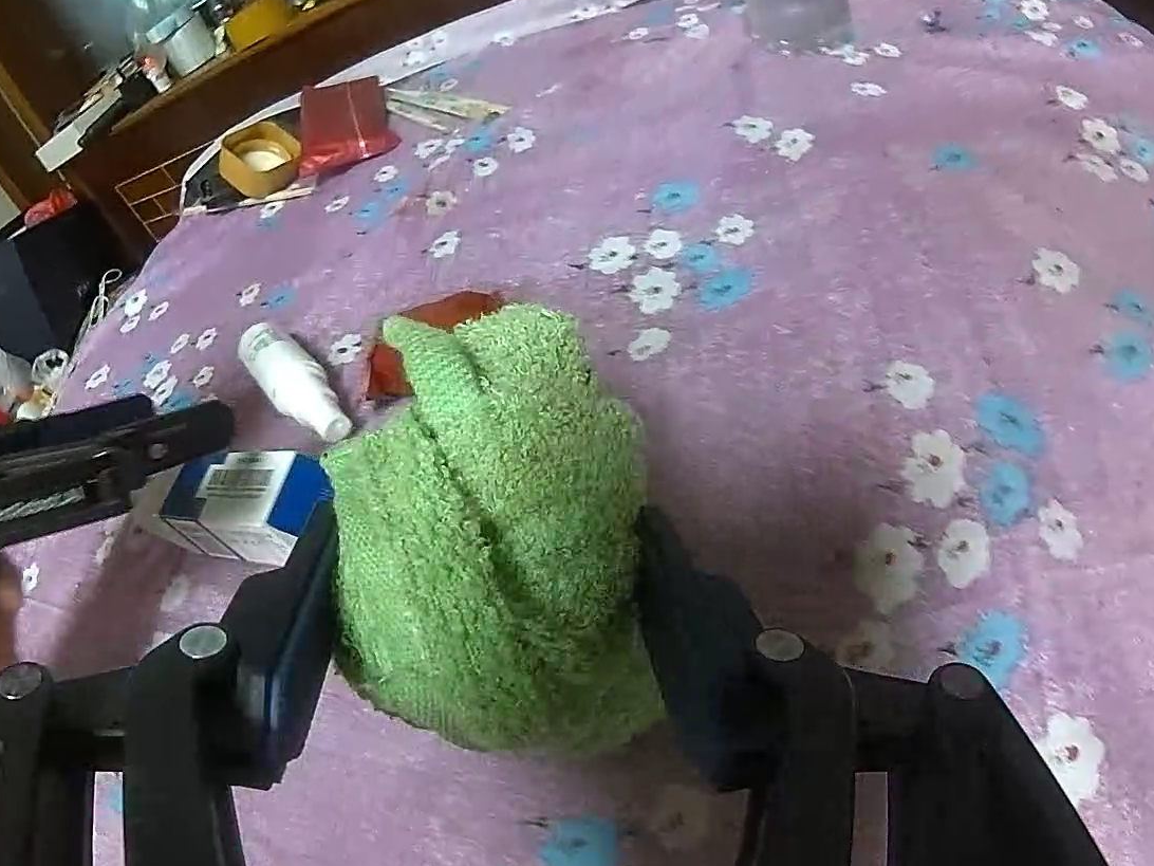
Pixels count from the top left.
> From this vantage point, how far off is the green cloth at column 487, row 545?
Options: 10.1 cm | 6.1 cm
10.1 cm
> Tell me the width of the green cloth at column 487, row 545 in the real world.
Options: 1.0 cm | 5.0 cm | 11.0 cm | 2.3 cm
5.0 cm
